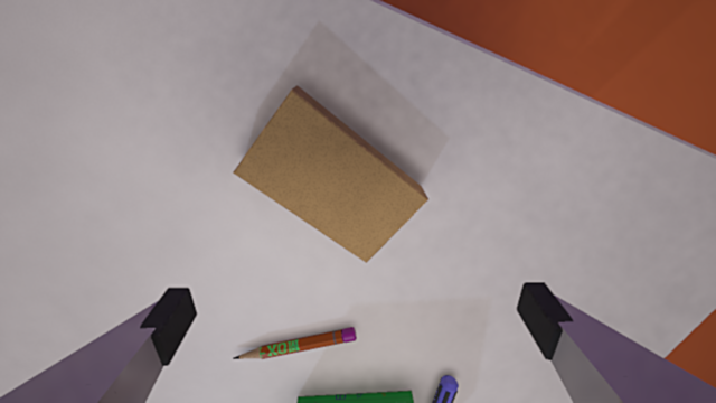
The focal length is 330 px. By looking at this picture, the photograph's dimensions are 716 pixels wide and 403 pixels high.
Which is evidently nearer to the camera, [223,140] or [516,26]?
[223,140]

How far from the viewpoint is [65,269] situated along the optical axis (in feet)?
0.722

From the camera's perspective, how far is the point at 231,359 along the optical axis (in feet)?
0.851

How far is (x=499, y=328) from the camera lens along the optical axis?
25.5 cm

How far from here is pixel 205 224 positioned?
210mm

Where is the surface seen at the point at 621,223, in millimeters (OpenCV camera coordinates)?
(175, 14, 220)

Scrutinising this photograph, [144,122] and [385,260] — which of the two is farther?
[385,260]

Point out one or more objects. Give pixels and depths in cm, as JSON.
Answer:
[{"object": "box", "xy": [330, 177], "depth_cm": 17.7}, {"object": "pencil", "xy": [301, 344], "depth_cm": 24.4}]

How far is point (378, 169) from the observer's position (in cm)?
17.6

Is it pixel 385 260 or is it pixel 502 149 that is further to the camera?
pixel 385 260

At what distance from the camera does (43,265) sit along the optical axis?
218 mm

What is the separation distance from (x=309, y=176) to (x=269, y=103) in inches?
1.82

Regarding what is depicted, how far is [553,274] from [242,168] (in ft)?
0.721

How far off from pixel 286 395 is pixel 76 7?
0.958ft

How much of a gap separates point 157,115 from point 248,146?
0.165ft

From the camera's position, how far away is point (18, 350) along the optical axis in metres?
0.248

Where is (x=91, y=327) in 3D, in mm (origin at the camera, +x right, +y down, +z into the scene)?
(-193, 91, 241)

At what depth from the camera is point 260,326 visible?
246 millimetres
